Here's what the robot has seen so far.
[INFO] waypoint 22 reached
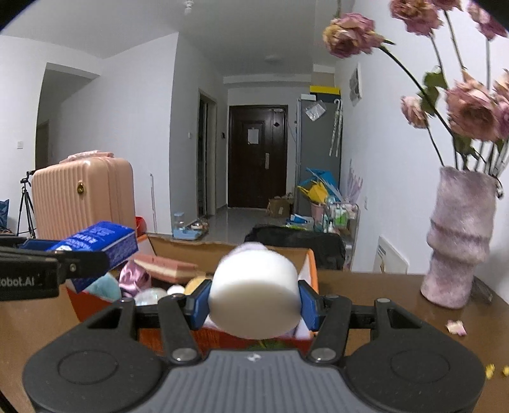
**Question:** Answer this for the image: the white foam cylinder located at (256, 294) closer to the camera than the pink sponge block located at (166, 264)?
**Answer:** Yes.

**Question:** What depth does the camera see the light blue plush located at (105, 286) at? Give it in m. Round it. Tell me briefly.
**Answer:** Somewhere near 0.23 m.

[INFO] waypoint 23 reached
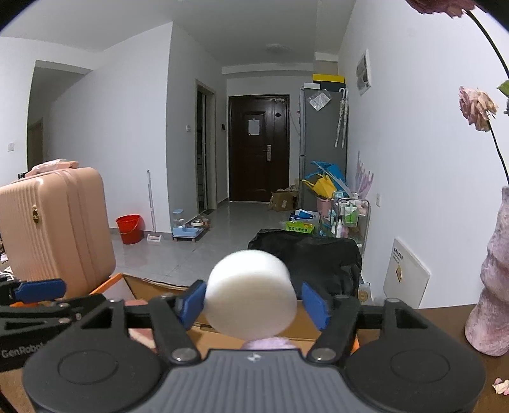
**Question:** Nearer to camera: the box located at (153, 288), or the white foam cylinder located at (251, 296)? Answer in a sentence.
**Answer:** That would be the white foam cylinder.

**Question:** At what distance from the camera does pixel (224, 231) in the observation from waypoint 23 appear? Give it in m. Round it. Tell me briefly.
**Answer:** About 3.06 m from the camera.

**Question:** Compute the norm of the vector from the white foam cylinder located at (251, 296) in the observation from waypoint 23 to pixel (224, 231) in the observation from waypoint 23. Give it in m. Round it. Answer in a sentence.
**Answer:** The distance is about 2.97 m.

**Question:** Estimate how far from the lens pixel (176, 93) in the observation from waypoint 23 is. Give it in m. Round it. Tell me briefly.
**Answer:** Maybe 2.37 m.

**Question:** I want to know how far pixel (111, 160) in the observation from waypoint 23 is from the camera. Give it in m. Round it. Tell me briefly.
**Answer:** Roughly 2.50 m.

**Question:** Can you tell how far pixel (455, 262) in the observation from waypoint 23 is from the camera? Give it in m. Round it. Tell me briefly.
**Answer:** Somewhere near 0.57 m.

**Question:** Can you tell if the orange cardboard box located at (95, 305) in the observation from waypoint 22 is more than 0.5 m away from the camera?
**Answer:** No.

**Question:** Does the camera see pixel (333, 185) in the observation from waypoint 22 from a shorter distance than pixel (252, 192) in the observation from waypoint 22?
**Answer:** Yes.

